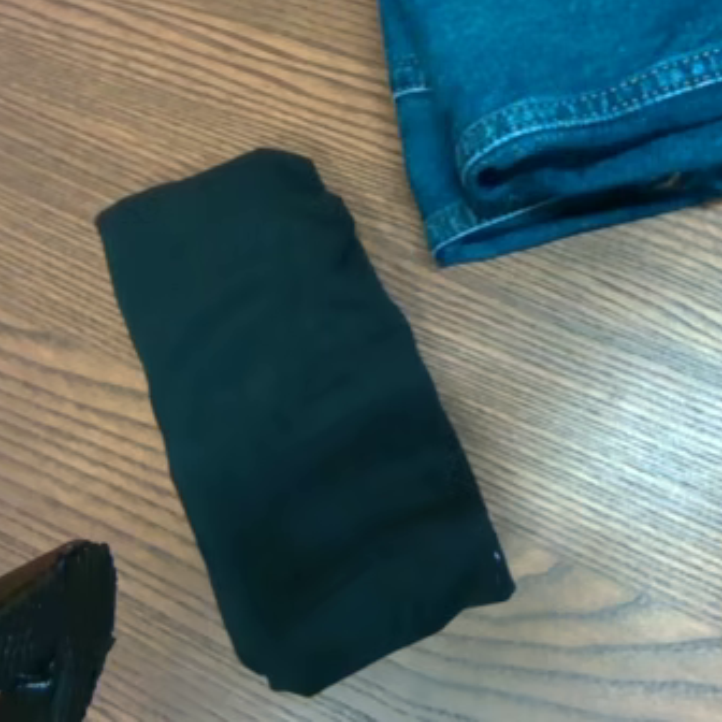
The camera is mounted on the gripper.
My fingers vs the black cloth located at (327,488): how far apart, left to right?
Left: 0.040 m.

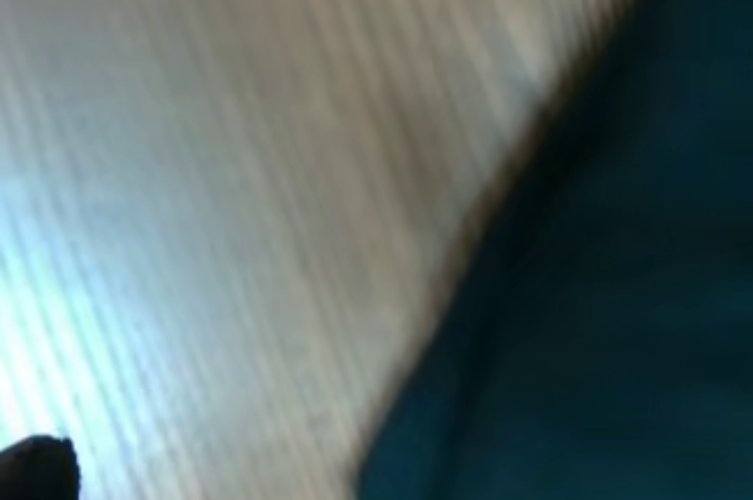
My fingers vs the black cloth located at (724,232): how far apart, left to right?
Right: 0.064 m.

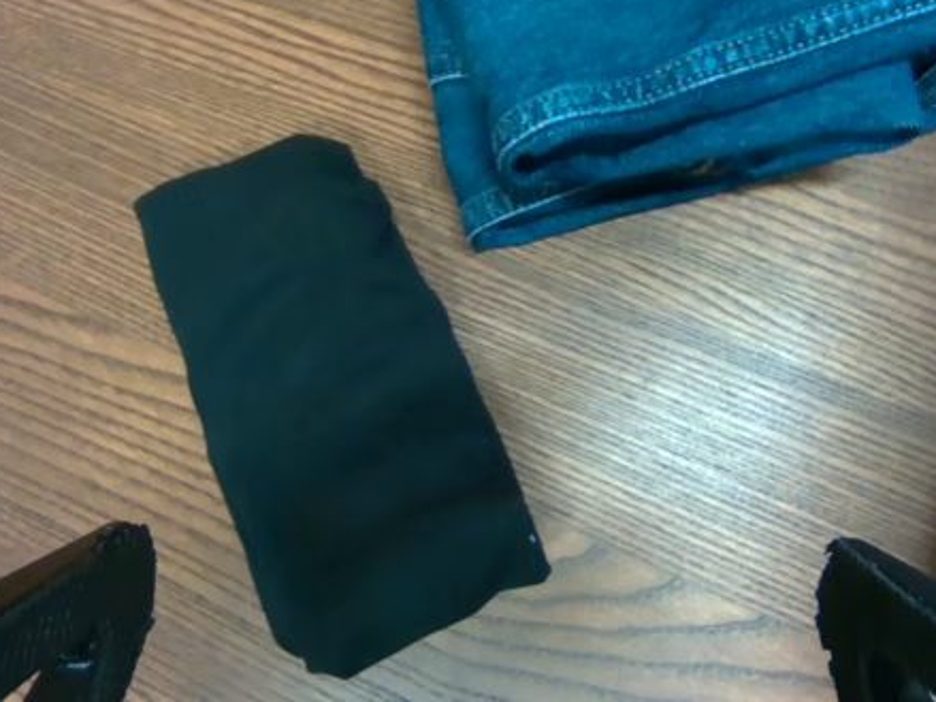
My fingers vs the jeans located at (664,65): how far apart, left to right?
Right: 0.057 m.

